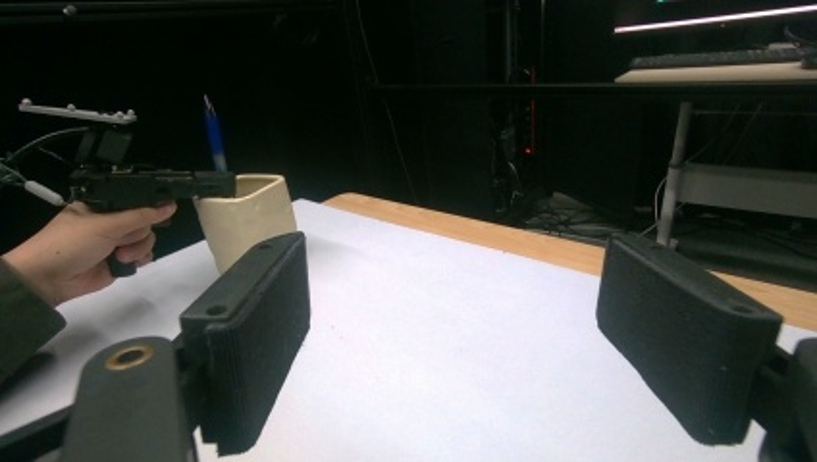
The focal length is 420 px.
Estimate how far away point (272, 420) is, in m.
0.305
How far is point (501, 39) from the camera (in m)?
1.989
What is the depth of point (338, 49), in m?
1.459
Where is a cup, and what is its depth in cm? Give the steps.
Position in the image: (245, 218)
Opposite edges: (205, 237), (288, 192)
Size in pixels = √((288 - 205)² + (237 - 192)²) = 94 px
True size ≈ 10.2 cm
Depth = focal length × true size / size in pixels = 420 × 10.2 / 94 = 45.6 cm
